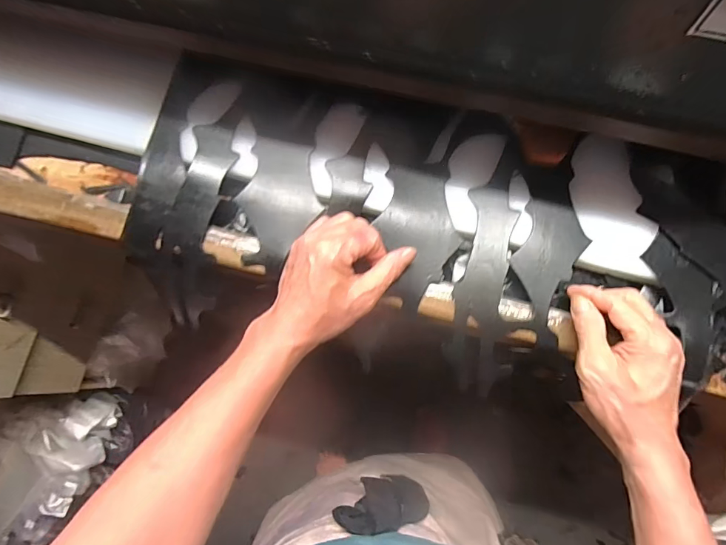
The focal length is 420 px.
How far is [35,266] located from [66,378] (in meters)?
0.32

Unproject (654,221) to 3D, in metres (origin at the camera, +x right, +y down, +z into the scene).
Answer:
(0.272, -0.047, 0.372)

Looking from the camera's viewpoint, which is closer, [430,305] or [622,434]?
[622,434]

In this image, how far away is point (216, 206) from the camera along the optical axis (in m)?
0.43

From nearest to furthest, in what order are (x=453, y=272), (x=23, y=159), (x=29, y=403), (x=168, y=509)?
1. (x=168, y=509)
2. (x=453, y=272)
3. (x=23, y=159)
4. (x=29, y=403)

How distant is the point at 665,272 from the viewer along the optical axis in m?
0.37

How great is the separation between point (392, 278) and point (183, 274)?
0.22m

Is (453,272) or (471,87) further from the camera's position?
(453,272)

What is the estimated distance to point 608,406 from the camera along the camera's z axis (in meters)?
0.31

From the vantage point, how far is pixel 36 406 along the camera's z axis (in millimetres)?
1119

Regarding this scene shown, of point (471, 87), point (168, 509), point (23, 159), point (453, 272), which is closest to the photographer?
point (168, 509)

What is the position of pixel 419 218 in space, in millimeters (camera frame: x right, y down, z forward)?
(55, -52, 395)

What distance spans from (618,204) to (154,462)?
44.3 cm

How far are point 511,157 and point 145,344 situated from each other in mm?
1138

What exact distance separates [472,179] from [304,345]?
0.726ft

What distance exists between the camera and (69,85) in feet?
1.90

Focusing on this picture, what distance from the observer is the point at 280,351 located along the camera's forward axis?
34.5 cm

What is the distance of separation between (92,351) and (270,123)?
926mm

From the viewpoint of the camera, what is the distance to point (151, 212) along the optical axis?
1.397 ft

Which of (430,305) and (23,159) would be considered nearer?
(430,305)

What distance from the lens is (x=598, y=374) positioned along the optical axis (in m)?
0.31

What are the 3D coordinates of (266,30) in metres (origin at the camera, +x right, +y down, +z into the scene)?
(-0.089, -0.227, 0.406)

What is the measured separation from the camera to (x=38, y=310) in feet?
2.91
